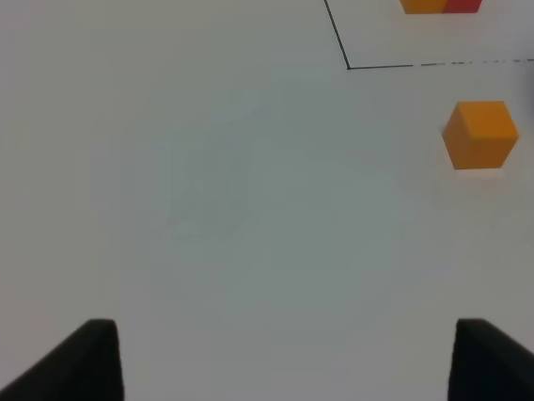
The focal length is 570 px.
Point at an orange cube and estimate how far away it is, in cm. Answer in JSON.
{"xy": [480, 136], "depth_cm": 45.5}
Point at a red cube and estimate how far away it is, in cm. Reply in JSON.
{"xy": [465, 1], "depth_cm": 60.6}
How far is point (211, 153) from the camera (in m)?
0.47
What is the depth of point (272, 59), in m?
0.55
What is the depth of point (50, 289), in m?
0.39
